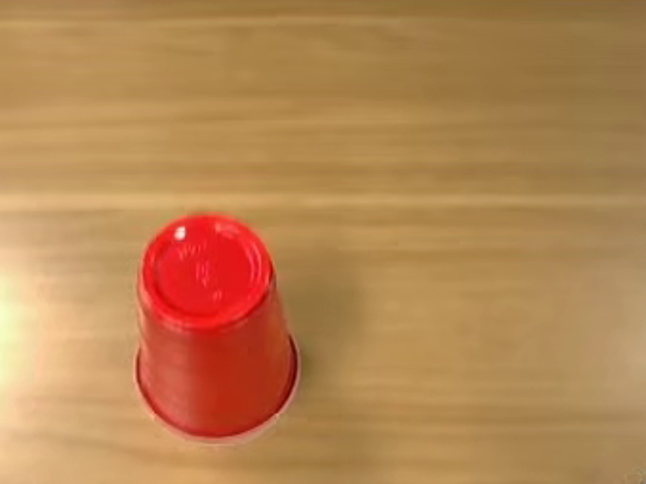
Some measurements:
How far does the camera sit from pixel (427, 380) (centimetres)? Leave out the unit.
44.1
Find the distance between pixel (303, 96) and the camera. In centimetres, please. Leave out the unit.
55.1
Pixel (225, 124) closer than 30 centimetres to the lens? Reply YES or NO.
NO.
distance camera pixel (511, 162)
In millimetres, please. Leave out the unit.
531
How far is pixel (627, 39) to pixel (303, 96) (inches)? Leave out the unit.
10.4
